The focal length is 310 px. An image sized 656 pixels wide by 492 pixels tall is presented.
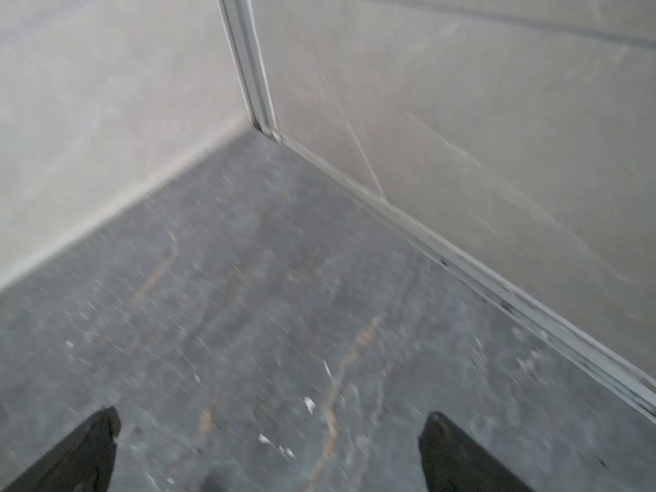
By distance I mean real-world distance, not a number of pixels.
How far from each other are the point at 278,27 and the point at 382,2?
6.57 inches

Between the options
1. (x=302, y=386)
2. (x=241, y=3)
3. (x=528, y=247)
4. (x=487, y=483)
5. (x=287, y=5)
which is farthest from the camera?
(x=241, y=3)

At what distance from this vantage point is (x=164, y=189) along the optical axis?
1.521 ft

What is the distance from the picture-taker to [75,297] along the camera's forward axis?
0.35 m

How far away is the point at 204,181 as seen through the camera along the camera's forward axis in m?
0.46

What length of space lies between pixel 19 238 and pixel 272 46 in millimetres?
442

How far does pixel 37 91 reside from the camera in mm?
312

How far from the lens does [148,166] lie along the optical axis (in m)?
0.44

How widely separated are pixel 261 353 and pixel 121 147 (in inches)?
13.54

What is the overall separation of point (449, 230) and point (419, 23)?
0.21 m

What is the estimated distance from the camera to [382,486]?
0.24 m

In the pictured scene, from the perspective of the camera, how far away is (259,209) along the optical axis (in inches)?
16.41

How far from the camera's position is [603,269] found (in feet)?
1.03

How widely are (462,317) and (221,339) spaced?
236mm

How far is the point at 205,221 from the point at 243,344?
186 millimetres

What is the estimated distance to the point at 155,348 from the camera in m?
0.31

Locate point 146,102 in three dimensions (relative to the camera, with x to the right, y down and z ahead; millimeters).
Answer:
(-257, -191, 400)

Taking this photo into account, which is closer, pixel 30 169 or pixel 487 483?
pixel 487 483

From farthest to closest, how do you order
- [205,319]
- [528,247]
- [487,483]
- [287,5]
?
[287,5] > [528,247] > [205,319] > [487,483]

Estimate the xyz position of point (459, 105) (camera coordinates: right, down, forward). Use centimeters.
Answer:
(11.7, -12.1, 31.5)

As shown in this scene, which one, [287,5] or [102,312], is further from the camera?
[287,5]

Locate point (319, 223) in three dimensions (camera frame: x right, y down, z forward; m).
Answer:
(-0.015, -0.026, 0.394)

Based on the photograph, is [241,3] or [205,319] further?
[241,3]
